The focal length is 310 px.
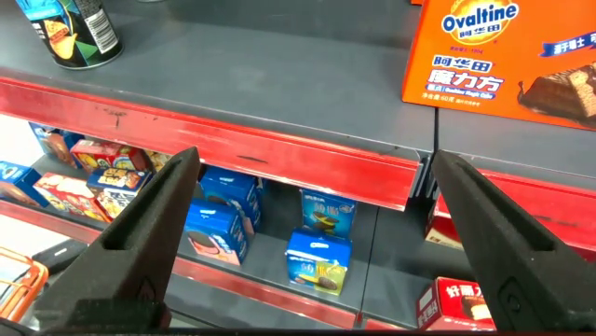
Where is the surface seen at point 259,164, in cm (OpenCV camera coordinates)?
(-3.0, -0.2, 25.7)

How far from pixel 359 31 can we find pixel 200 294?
0.704 metres

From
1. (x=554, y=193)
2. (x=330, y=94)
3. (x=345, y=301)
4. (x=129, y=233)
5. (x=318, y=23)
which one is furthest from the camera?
(x=345, y=301)

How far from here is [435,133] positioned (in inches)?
9.05

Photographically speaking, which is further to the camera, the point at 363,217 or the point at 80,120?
the point at 363,217

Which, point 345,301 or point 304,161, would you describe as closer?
point 304,161

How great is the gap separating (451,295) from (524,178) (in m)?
0.304

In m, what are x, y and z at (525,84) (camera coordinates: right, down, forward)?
(0.158, -0.057, 0.211)

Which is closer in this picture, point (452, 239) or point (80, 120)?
point (80, 120)

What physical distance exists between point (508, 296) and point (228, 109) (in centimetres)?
22.0

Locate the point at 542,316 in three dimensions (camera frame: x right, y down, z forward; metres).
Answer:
(0.055, 0.033, 0.068)

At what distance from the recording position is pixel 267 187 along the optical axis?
0.689m

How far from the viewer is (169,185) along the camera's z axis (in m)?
0.098

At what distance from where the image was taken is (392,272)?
57.3 cm

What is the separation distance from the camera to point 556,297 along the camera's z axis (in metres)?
0.064

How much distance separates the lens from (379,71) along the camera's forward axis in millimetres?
283

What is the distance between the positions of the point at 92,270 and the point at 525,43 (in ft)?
0.814

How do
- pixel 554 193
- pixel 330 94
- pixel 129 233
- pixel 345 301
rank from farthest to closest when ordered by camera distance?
pixel 345 301
pixel 330 94
pixel 554 193
pixel 129 233

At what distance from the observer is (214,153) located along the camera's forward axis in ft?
0.863

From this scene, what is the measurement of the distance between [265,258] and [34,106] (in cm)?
42.0

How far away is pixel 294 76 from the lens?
28.2 centimetres

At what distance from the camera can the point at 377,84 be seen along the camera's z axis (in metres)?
0.270

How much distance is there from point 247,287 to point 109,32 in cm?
46.7
